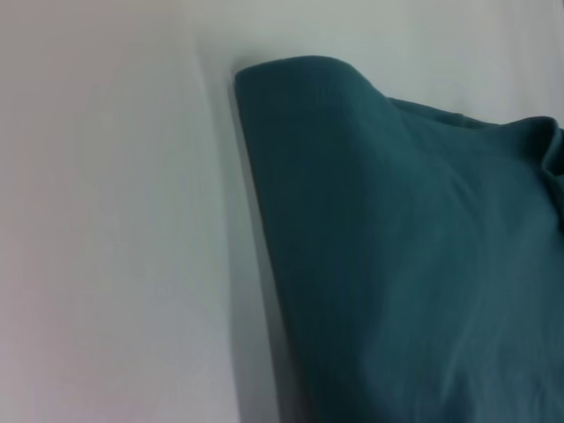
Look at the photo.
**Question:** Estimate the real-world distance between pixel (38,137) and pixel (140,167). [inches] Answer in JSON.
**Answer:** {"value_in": 1.2}

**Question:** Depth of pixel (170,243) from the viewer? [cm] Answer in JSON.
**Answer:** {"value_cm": 16.4}

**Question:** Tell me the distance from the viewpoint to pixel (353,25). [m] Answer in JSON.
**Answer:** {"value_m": 0.275}

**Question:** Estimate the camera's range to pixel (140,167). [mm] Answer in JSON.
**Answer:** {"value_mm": 161}

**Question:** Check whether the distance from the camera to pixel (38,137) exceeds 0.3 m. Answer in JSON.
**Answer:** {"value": false}

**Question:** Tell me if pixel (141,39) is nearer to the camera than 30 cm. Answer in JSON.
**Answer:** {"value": true}

